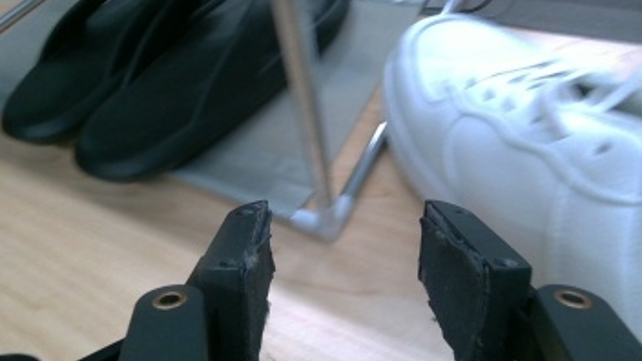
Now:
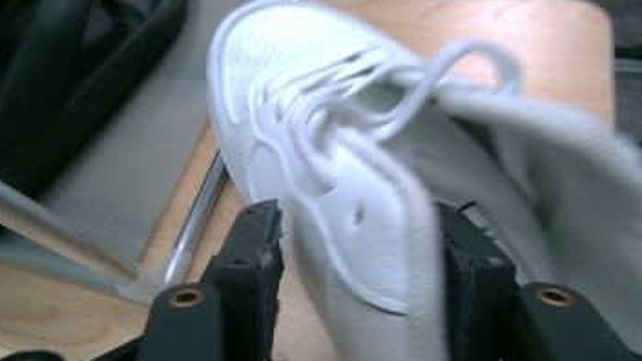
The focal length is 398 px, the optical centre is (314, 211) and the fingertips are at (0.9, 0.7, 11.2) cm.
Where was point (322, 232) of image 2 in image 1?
[557, 161]
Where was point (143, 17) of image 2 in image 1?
[315, 18]
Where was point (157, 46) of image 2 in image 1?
[323, 42]
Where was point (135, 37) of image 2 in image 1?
[311, 32]
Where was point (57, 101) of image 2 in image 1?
[255, 69]
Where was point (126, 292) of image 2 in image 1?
[297, 223]
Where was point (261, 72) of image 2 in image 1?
[461, 64]
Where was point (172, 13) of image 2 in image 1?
[337, 18]
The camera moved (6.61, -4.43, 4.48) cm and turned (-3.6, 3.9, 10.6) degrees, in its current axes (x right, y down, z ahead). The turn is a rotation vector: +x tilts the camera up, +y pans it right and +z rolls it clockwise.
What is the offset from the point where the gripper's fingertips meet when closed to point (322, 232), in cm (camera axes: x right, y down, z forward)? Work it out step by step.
Same point in image 1: (557, 161)
Lens distortion: small
Without the rotation = (557, 161) rotated by (3.6, -3.9, -10.6) degrees = (509, 97)
Shift in x = 509 - 322 = 187 px
Pixels from centre = 509 - 314 = 195 px
Depth = (focal length · move right - pixels from centre · move ahead) / shift = (398 · 6.61 - 195 · 4.48) / 187 = (2630.78 - 873.6) / 187 = 1757.18 / 187 = 9.4 cm
Right of the camera = (x - centre x) · depth / focal length = (322 - 314) · 9.4 / 398 = 0.2 cm
Down from the camera = (y - centre y) · depth / focal length = (232 - 211) · 9.4 / 398 = 0.5 cm
From the fingertips = (right, down, depth) - fingertips = (0.2, 0.5, 9.4) - (0.9, 0.7, 11.2) = (-0.7, -0.2, -1.8) cm
If I closed now, would that point be between the fingertips? yes
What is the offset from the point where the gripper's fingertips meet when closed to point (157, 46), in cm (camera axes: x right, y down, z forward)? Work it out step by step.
Same point in image 1: (323, 42)
Lens distortion: small
Without the rotation = (323, 42) rotated by (3.6, -3.9, -10.6) degrees = (261, 15)
Shift in x = 261 - 157 = 104 px
Pixels from centre = 261 - 314 = -53 px
Depth = (focal length · move right - pixels from centre · move ahead) / shift = (398 · 6.61 - (-53) · 4.48) / 104 = (2630.78 - (-237.44)) / 104 = 2868.22 / 104 = 27.6 cm
Right of the camera = (x - centre x) · depth / focal length = (157 - 314) · 27.6 / 398 = -10.9 cm
Down from the camera = (y - centre y) · depth / focal length = (46 - 211) · 27.6 / 398 = -11.4 cm
From the fingertips = (right, down, depth) - fingertips = (-10.9, -11.4, 27.6) - (0.9, 0.7, 11.2) = (-11.8, -12.1, 16.4) cm
If I closed now, would that point be between the fingertips? no
